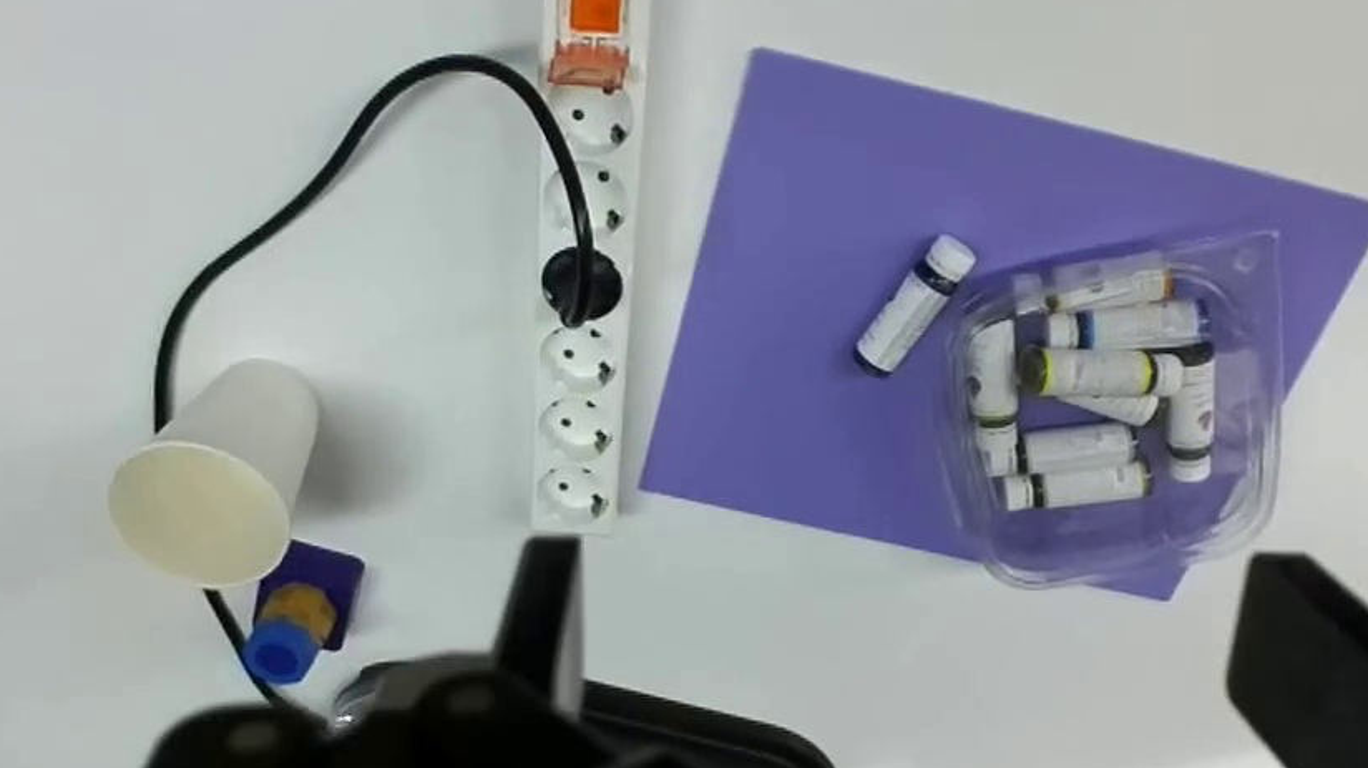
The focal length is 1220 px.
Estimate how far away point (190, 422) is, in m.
0.585
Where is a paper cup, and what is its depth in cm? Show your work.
Location: (205, 491)
Edges: (148, 561), (316, 403)
Size in the image = √((316 - 148)² + (561 - 403)²) = 231 px
Real size ≈ 11.8 cm
Depth = focal length × real size / size in the image = 1220 × 11.8 / 231 = 62.3 cm
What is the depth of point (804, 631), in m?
0.762
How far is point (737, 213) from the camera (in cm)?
61.6
